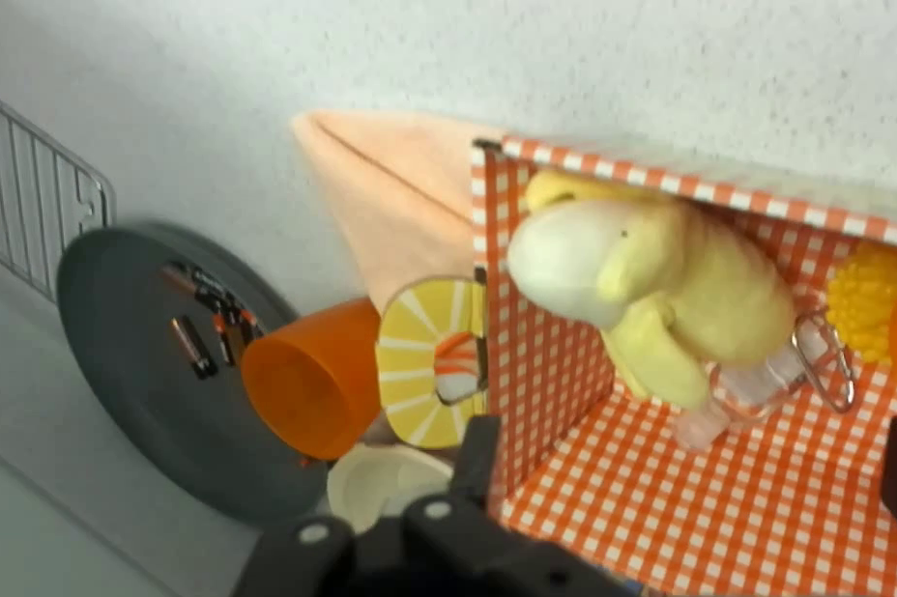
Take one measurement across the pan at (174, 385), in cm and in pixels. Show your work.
Physical size ≈ 23.1 cm
Edges: (75, 239), (323, 487)
Apparent size = sqrt((323 - 75)^2 + (487 - 239)^2) = 351 px
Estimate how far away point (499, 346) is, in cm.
26.8
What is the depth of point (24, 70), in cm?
43.8
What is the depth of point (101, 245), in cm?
46.1
